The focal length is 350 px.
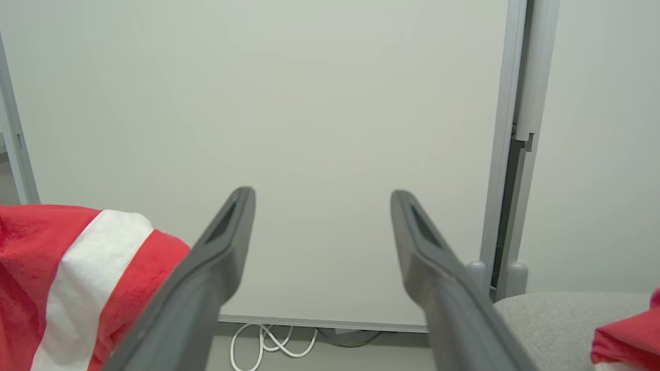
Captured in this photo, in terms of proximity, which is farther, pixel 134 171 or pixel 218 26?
pixel 134 171

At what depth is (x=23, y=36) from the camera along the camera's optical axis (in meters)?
0.649

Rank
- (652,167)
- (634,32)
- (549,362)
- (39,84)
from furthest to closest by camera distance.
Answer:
(39,84), (652,167), (634,32), (549,362)

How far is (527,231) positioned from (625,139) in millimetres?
232

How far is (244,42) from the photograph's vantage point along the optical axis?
0.612 metres

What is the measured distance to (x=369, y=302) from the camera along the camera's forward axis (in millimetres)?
760

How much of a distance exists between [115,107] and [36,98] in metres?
0.182

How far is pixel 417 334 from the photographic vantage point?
2.793ft

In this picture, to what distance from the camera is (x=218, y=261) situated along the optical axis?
0.081 m

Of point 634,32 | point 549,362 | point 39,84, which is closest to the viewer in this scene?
point 549,362

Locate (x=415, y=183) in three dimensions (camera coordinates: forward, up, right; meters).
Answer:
(0.664, 0.004, 0.162)

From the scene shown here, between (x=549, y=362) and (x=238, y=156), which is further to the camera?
(x=238, y=156)

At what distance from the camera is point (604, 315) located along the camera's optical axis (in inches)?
14.84

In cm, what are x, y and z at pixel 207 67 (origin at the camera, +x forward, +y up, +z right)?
(63.3, 22.0, -22.8)

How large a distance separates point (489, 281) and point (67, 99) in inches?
37.11

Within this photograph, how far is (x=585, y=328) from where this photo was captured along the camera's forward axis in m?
0.358

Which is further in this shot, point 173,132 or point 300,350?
point 300,350

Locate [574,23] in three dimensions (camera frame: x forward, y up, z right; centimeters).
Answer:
(54.7, 26.3, 39.6)

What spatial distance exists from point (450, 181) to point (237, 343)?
2.029 ft

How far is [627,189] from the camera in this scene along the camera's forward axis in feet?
2.039

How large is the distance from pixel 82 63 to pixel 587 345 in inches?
35.33

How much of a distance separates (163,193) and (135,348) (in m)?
0.738

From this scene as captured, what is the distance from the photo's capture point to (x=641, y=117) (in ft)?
1.894
